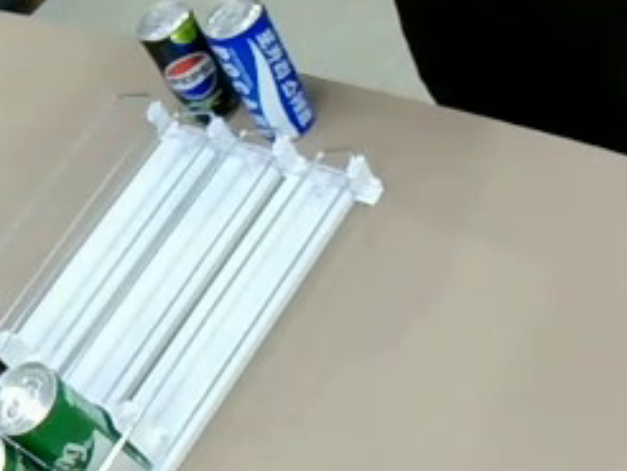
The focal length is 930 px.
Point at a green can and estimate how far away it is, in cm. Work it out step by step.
Position in the image: (34, 408)
Endpoints: (43, 463), (91, 403)
Size in the image = √((91 − 43)² + (463 − 403)²) = 77 px
Actual size ≈ 5.0 cm
Distance = focal length × actual size ÷ size in the image = 930 × 5.0 ÷ 77 = 60.4 cm
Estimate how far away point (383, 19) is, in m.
2.147
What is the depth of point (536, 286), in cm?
63.2
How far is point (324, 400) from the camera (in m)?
0.652
